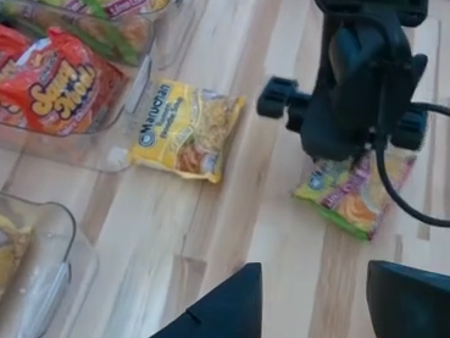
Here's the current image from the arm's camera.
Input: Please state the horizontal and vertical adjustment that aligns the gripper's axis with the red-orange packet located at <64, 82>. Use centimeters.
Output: left by 24.9 / up by 4.3
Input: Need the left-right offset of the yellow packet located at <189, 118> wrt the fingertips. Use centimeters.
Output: left by 12.1
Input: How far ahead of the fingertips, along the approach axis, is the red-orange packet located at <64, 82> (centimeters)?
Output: 36.1
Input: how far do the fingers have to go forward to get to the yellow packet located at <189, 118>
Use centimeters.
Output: 40.1
